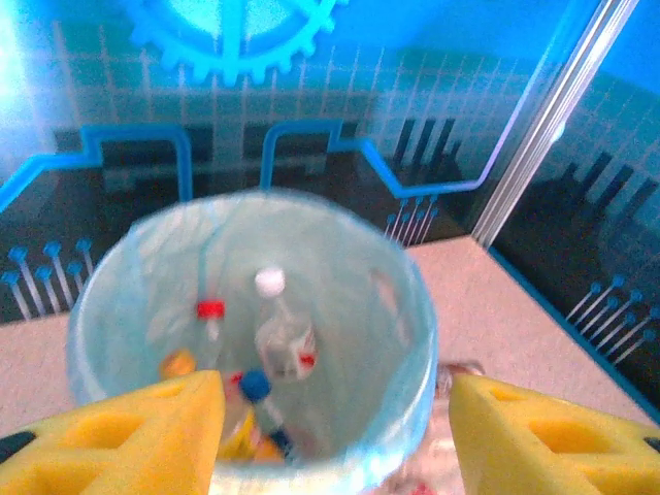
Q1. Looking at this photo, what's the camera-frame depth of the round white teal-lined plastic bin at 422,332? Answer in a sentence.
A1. From the lens, the round white teal-lined plastic bin at 422,332 is about 31.3 cm away.

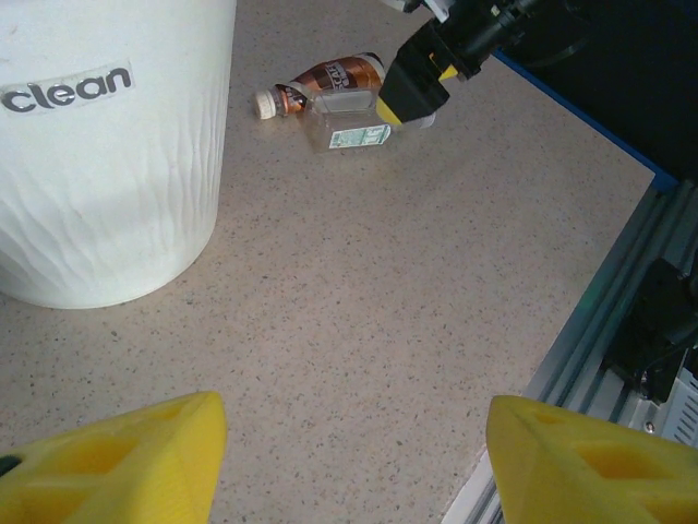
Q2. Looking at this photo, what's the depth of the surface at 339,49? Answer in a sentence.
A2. From the lens, the surface at 339,49 is about 62.4 cm away.

